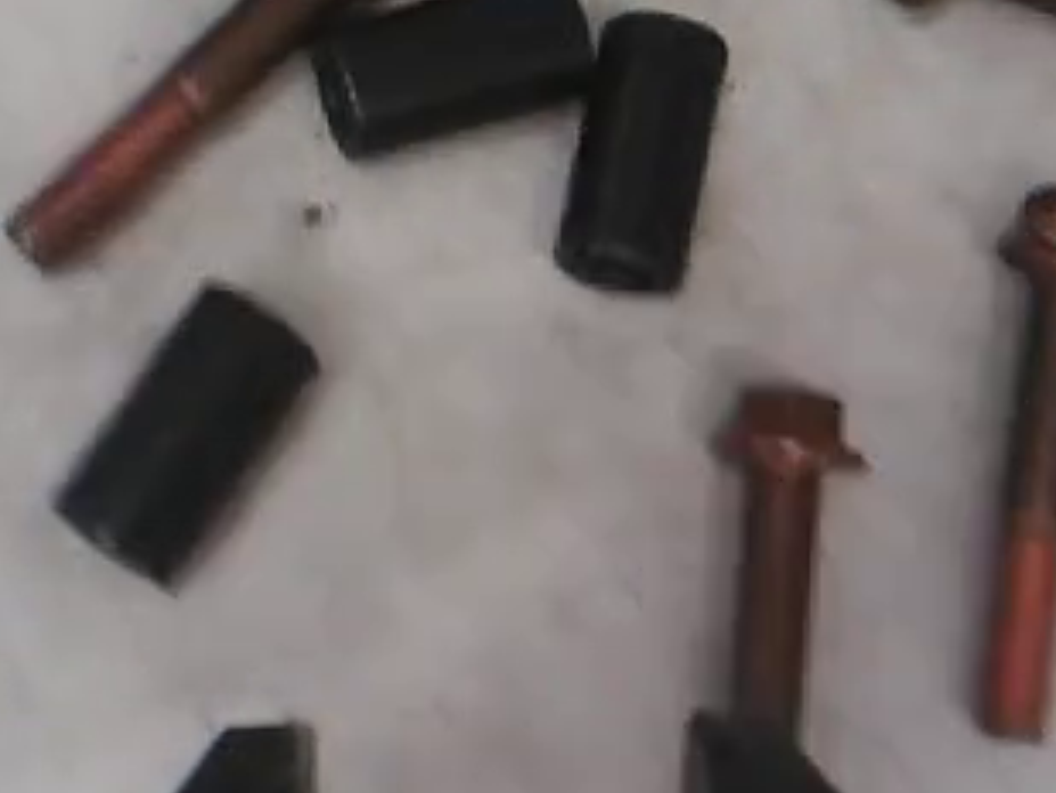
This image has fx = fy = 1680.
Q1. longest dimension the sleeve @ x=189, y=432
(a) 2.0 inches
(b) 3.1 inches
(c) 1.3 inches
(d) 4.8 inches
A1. c

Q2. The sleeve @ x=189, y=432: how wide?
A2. 0.7 inches

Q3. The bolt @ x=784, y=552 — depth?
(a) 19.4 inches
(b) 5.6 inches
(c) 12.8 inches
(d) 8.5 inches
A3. d

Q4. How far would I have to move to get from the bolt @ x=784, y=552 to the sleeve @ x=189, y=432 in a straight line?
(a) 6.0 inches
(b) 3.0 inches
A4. b

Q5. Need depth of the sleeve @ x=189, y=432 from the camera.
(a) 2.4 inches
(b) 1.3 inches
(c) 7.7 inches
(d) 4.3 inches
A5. c

